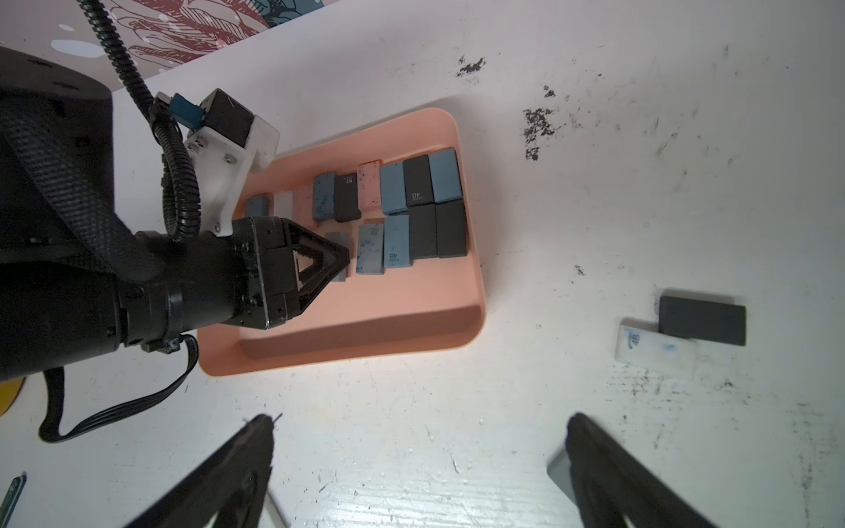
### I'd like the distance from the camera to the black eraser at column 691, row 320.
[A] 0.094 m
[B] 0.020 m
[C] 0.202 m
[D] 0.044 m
[C]

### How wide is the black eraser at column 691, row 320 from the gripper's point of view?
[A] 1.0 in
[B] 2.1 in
[A]

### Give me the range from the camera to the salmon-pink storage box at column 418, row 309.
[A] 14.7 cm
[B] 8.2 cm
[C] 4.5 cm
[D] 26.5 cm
[D]

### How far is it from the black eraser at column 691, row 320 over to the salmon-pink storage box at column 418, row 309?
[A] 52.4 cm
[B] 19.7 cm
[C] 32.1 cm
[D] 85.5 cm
[B]

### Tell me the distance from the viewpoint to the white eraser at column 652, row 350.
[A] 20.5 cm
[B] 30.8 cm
[A]

